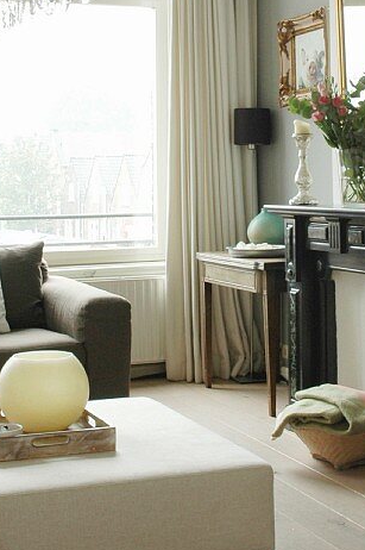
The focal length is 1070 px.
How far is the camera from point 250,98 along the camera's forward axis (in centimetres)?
604

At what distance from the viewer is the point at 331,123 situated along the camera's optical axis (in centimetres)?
421

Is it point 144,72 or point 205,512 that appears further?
point 144,72

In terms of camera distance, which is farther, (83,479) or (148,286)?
(148,286)

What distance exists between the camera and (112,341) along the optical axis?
4576 millimetres

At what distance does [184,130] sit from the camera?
5927 mm

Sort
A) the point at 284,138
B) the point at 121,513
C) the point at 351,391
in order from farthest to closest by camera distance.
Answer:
the point at 284,138 > the point at 351,391 > the point at 121,513

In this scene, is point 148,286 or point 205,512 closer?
point 205,512

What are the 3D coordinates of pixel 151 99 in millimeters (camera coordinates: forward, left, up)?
(6102, 178, 1005)

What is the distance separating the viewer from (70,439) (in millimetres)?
3048

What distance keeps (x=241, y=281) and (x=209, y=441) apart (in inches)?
82.5

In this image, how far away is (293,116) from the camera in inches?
224

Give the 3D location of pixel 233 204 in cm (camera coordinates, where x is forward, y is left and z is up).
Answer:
(606, -29, 40)

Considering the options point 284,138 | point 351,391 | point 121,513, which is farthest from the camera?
point 284,138

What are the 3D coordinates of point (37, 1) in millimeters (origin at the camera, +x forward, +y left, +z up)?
(3691, 506, 950)

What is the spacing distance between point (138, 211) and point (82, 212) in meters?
0.33

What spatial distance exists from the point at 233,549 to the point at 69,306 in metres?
1.98

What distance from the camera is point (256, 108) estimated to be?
5.85 metres

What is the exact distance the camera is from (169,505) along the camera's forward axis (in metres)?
2.85

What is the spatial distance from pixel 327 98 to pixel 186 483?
6.28 feet

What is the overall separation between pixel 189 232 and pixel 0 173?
1.08 m

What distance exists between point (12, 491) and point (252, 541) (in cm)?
67

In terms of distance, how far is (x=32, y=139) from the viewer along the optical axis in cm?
584
